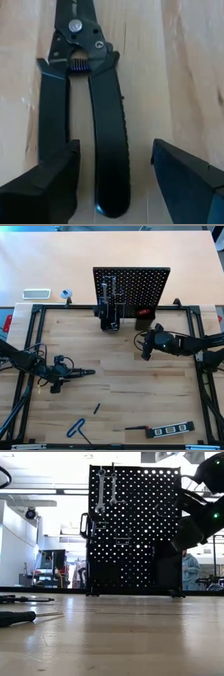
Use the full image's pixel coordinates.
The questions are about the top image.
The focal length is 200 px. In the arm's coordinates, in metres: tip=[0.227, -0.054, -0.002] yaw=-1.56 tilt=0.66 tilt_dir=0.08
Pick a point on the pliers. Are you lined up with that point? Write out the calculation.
Pliers: at (110, 124)
Going straight down, the gripper lands at: (119, 148)
Error right in the image ≈ -0.004 m
Error up in the image ≈ 0.014 m
Image right, in the arm's axes = (cos(yaw), sin(yaw)) = (cos(-1.56), sin(-1.56)) = (0.011, -1.000)
Image up, in the arm's axes = (-sin(yaw), cos(yaw)) = (1.000, 0.011)
Move = error right * image right + error up * image up = -0.004 * (0.011, -1.000) + 0.014 * (1.000, 0.011) = (0.014, 0.004) m
New position = tip + move = (0.227, -0.054) + (0.014, 0.004) = (0.241, -0.050) m
Distance to move = sqrt(0.014^2 + 0.004^2) = 0.015 m
Lined up (within 0.02 m)? 0.015 < 0.02, so yes
